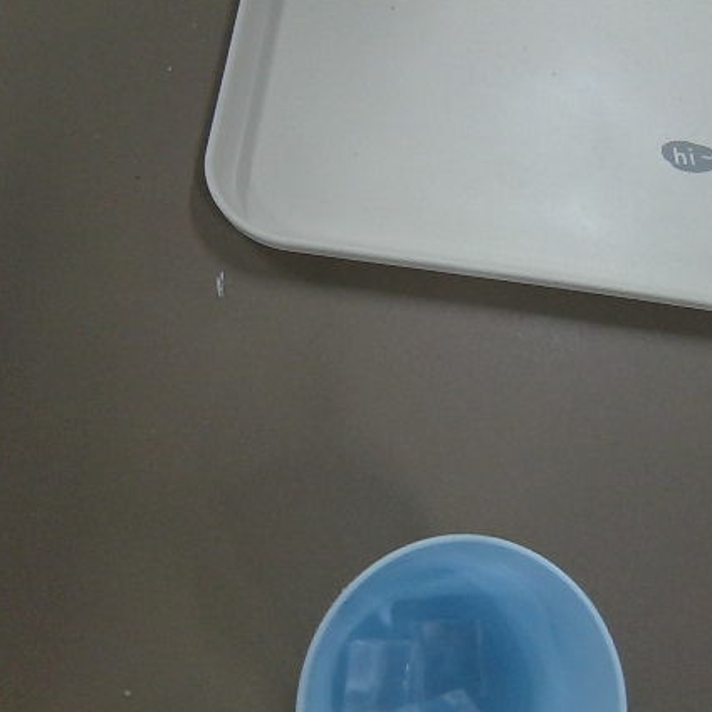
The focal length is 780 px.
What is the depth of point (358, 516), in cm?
27.0
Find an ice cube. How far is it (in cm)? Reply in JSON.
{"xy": [378, 680], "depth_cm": 24.5}
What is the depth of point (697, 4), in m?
0.39
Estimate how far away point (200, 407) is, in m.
0.27
